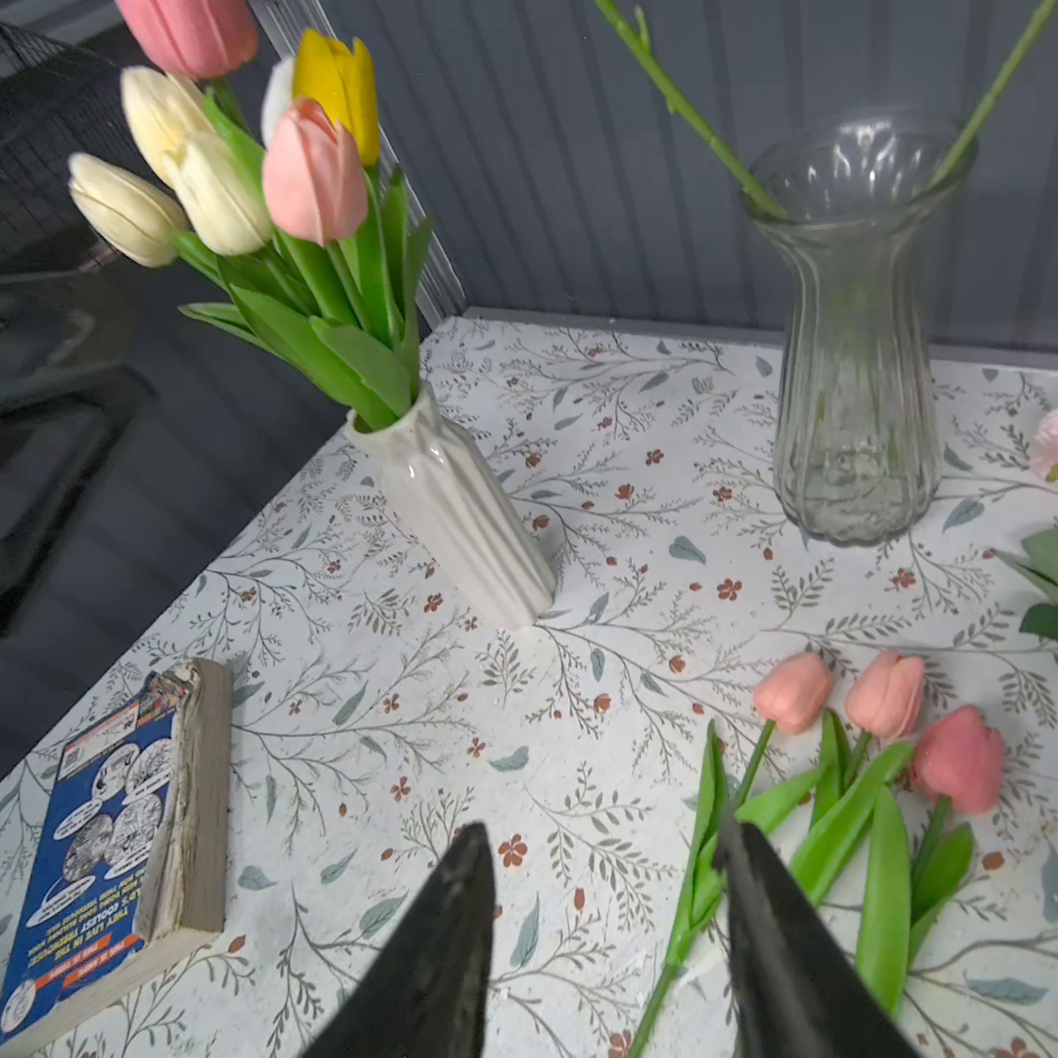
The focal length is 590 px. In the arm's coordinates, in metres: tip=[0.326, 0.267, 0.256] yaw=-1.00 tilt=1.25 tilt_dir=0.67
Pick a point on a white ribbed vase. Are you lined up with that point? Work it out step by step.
White ribbed vase: pixel (454, 511)
Where the gripper would land, going straight down: (773, 1037)
Offset right in the image ~ -0.135 m
Offset up in the image ~ 0.215 m
Image right, in the arm's axes = (cos(yaw), sin(yaw)) = (cos(-1.00), sin(-1.00)) = (0.540, -0.841)
Image up, in the arm's axes = (-sin(yaw), cos(yaw)) = (0.841, 0.540)
Move = offset right * image right + offset up * image up = -0.135 * (0.540, -0.841) + 0.215 * (0.841, 0.540) = (0.108, 0.230) m
Goal = tip + move = (0.326, 0.267) + (0.108, 0.230) = (0.434, 0.497) m
Length of the move = sqrt(0.108**2 + 0.230**2) = 0.254 m
Lined up (within 0.02 m)? 0.254 >= 0.02, so no
